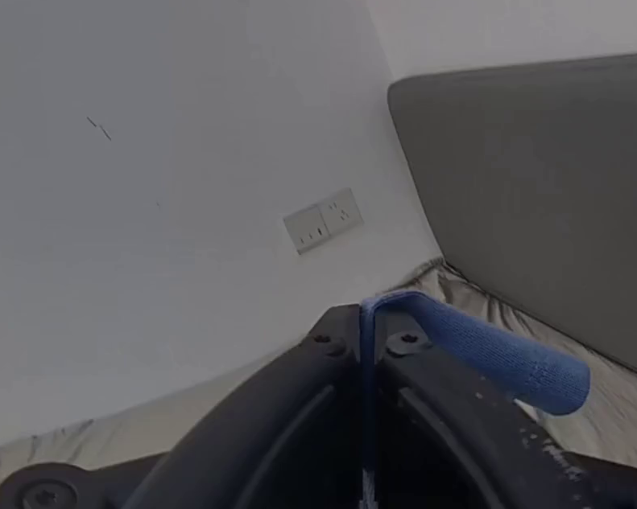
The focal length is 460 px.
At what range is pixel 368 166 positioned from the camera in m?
1.080

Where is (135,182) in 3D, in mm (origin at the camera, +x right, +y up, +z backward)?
(-404, 137, -960)

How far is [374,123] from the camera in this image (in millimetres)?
1051

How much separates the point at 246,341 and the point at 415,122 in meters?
0.661

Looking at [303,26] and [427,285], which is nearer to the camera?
[303,26]

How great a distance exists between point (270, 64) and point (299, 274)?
0.499 m

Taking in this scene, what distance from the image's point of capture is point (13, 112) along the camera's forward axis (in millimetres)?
845

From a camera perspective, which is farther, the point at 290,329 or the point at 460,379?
the point at 290,329

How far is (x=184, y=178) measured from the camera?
98.4 centimetres

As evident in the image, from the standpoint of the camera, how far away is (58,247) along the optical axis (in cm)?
96.0

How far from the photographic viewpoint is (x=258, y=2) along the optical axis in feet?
2.946

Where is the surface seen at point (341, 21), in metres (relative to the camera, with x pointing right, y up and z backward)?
(0.047, 0.533, -0.955)

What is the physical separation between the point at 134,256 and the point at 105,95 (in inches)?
14.24

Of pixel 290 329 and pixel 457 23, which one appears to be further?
pixel 290 329

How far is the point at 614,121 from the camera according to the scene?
404 mm

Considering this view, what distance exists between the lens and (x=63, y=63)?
0.840 metres

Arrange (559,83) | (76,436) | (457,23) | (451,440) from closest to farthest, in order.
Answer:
(451,440) < (559,83) < (457,23) < (76,436)

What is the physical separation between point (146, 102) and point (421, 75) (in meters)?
0.595

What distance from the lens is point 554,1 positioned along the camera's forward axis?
1.507ft

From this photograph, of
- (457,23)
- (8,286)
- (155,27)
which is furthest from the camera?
(8,286)

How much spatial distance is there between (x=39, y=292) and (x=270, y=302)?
1.830 feet

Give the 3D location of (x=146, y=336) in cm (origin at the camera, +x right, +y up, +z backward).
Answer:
(-40.8, -21.4, -107.2)

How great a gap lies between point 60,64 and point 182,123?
306 mm
